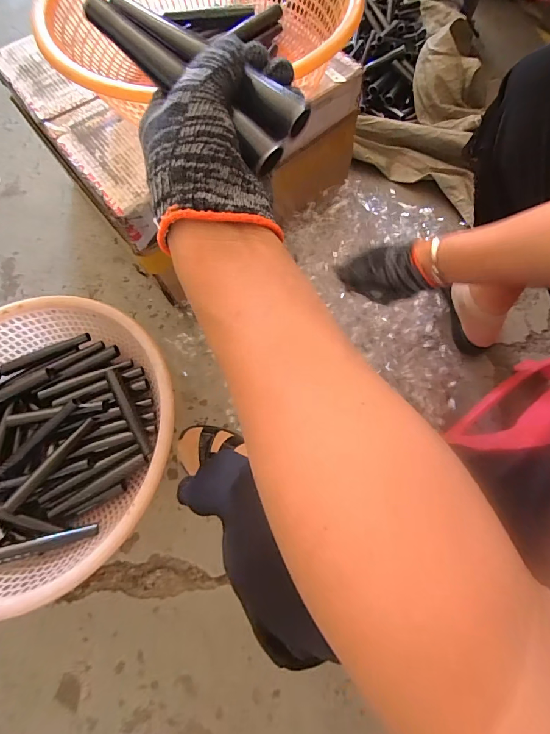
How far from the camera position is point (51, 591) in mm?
537

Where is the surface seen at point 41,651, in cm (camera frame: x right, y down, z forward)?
(-31.4, 36.2, 63.2)

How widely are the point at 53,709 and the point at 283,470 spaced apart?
667mm

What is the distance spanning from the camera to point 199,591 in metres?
0.650

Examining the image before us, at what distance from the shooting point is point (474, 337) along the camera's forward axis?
637mm

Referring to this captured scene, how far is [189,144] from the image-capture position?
163 mm

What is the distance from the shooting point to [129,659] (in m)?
0.629

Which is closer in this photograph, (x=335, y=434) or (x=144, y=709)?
(x=335, y=434)

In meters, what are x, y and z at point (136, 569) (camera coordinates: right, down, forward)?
(-0.203, 0.278, 0.660)

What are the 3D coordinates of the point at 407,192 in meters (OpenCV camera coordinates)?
(0.292, -0.391, 0.755)

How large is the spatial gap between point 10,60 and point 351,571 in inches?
32.13

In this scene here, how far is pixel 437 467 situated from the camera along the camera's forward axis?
15.8 centimetres

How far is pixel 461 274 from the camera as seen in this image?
1.349 feet

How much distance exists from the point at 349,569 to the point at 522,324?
0.744 metres

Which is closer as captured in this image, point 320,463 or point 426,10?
point 320,463

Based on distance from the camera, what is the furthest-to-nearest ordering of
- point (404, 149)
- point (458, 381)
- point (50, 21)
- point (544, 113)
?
point (404, 149) → point (458, 381) → point (50, 21) → point (544, 113)

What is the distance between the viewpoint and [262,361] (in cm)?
16.1

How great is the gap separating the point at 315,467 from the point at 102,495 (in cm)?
59.4

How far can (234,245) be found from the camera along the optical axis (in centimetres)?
17.3

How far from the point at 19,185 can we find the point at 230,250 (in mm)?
918

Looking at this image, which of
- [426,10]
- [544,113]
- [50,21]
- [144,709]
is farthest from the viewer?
[426,10]

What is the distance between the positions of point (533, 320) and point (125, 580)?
2.682ft

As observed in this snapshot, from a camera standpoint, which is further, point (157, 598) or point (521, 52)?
point (521, 52)
